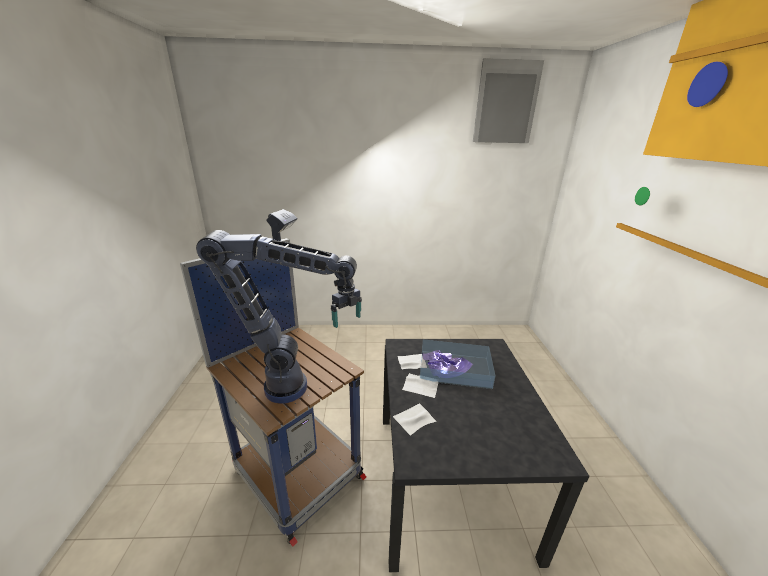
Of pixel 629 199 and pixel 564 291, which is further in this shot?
pixel 564 291

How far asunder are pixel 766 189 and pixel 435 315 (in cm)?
261.8

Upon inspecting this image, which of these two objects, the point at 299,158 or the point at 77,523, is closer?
the point at 77,523

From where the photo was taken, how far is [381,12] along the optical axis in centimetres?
195.5

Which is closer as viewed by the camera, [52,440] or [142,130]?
[52,440]

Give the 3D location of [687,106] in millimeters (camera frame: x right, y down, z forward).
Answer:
(1582, -946, 1752)

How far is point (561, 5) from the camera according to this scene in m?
1.783

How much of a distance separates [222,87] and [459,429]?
3084 mm

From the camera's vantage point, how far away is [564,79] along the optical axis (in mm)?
2812

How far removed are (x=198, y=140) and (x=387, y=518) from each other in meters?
3.216

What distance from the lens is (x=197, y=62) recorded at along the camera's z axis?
8.773ft

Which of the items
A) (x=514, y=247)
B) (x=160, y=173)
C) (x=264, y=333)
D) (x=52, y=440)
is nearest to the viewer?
(x=264, y=333)

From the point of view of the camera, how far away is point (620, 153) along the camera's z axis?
2.430m

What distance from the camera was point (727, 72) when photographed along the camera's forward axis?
1538 millimetres

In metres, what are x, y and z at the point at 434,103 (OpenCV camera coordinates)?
(0.429, -1.568, 2.855)

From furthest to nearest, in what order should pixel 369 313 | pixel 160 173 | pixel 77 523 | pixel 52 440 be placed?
pixel 369 313, pixel 160 173, pixel 77 523, pixel 52 440

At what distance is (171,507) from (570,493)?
6.926 feet

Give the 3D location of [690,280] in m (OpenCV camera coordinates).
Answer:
(1.728, -0.042, 1.894)

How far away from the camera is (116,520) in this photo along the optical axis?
185.8 centimetres

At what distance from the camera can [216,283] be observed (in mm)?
1654

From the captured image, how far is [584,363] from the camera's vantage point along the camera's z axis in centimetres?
282.7

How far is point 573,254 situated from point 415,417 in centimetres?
225.4

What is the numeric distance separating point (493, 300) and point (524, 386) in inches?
76.01
